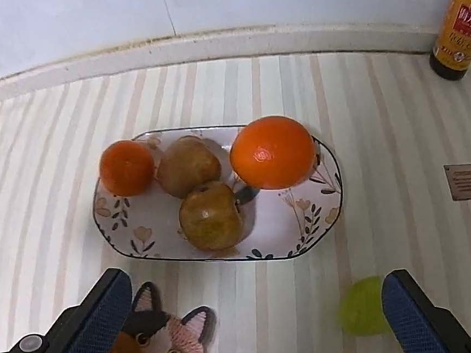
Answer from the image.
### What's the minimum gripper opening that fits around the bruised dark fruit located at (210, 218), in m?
0.056m

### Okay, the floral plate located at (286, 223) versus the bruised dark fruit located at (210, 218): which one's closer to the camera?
The bruised dark fruit

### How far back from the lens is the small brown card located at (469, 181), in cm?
36.2cm

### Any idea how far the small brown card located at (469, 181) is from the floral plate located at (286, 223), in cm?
23.8cm

